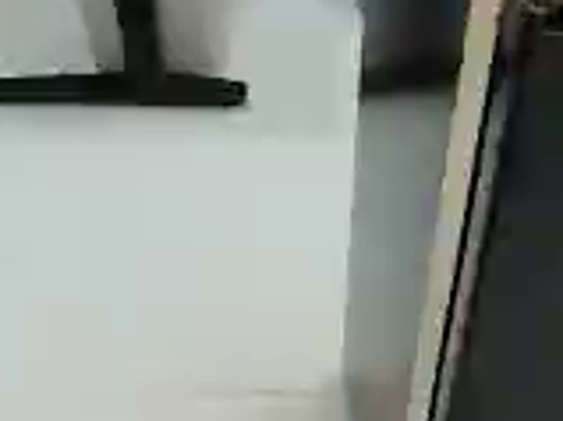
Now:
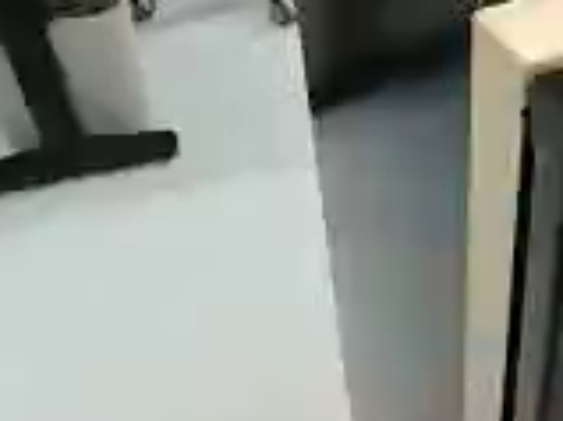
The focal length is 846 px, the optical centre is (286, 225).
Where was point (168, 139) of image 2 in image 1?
[238, 90]
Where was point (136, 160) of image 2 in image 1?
[205, 103]
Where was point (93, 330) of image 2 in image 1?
[132, 238]
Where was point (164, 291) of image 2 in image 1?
[203, 219]
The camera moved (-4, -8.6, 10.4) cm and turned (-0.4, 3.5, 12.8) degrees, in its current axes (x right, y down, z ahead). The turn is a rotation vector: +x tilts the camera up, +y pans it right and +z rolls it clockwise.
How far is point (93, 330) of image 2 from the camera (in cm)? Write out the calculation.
Match in image 1: (132, 238)
Lens distortion: small
Without the rotation = (132, 238) rotated by (0.4, -3.5, -12.8) degrees = (85, 272)
Parallax in y = 272 − 330 = -58 px
Pixels from centre = 272 − 225 = 47 px
Depth = (focal length × move down − pixels from centre × move ahead) ÷ parallax = (846 × (-8.6) − 47 × 10.4) ÷ (-58) = (-7275.6 − 488.8) ÷ (-58) = -7764.4 ÷ (-58) = 133.9 cm
